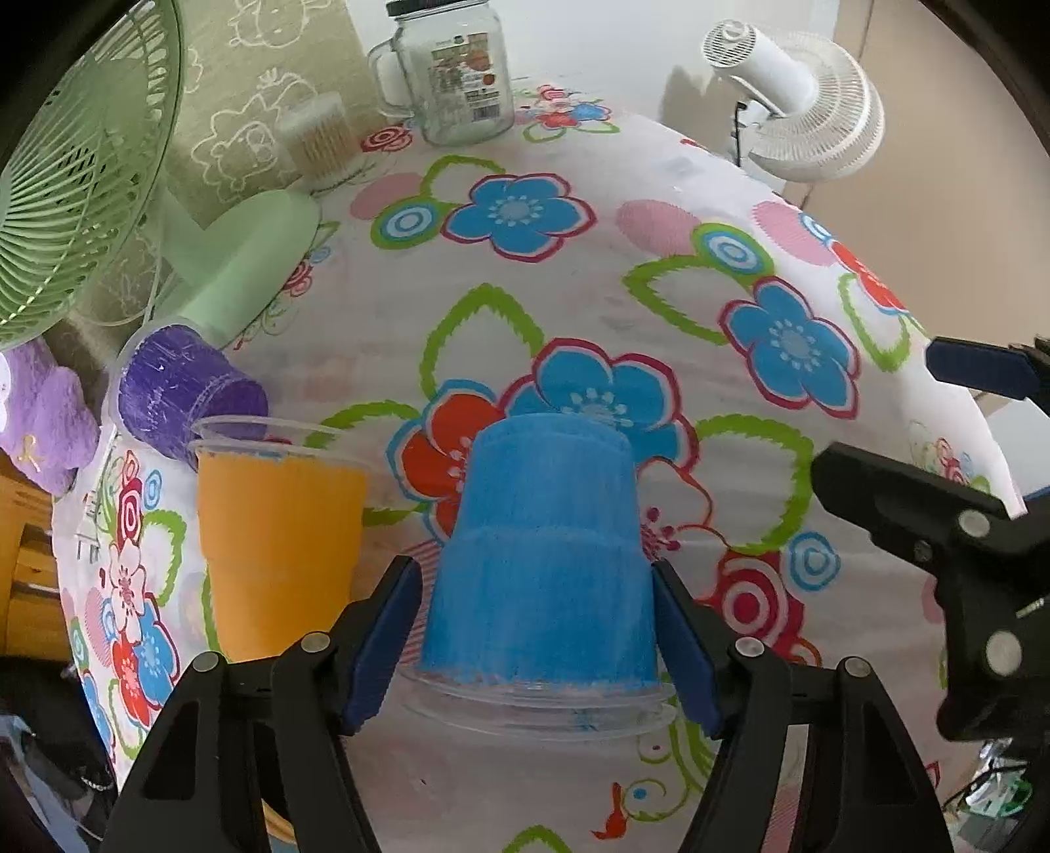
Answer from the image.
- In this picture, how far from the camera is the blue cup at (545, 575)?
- 86 mm.
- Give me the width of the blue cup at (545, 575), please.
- 51 mm.
